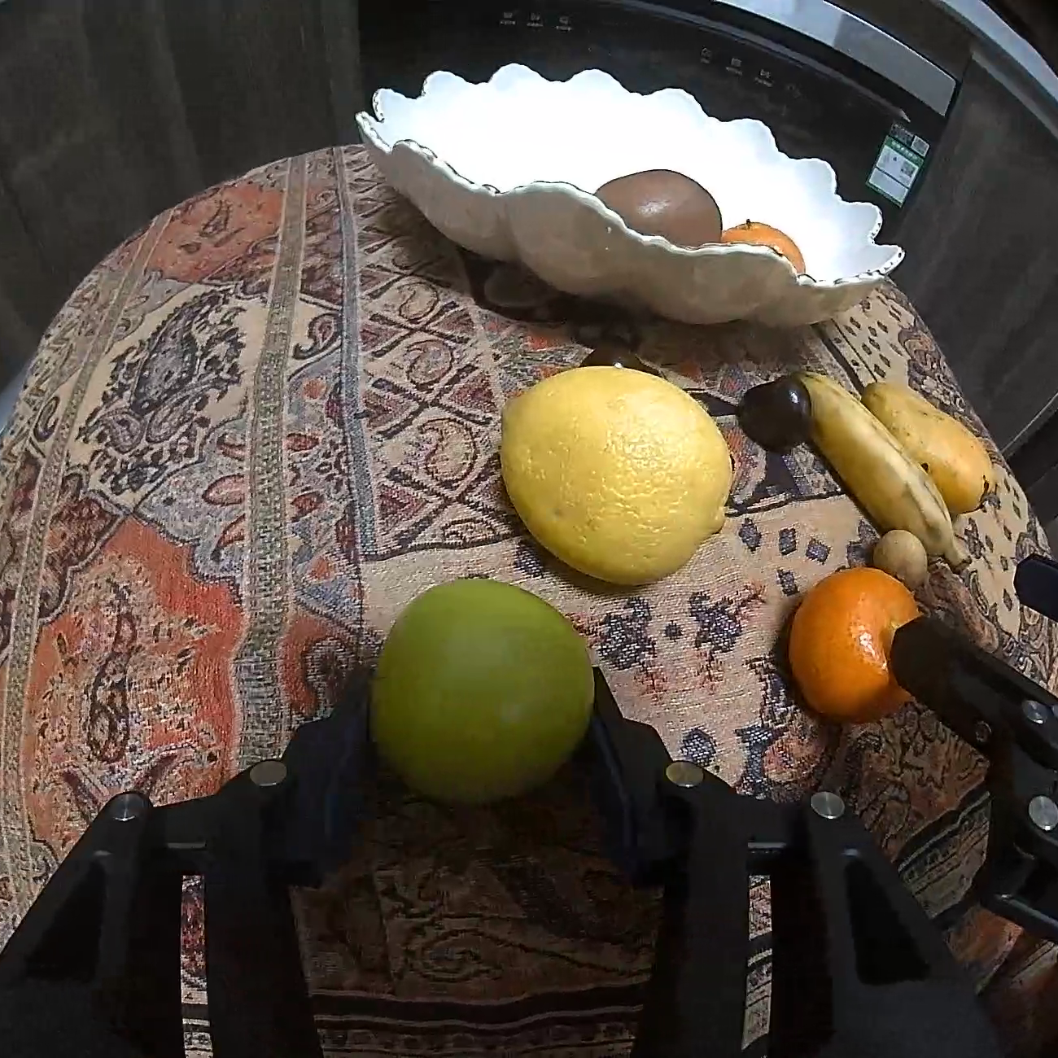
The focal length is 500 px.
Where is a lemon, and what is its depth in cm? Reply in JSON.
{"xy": [618, 472], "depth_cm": 10.6}
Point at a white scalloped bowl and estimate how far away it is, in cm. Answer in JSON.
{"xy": [505, 163], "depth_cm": 24.3}
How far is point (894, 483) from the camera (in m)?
0.138
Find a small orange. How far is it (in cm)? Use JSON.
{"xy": [845, 622], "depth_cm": 10.4}
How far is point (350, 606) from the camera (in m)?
0.136
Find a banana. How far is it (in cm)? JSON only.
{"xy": [858, 446], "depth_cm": 14.6}
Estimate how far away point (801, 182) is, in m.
0.205
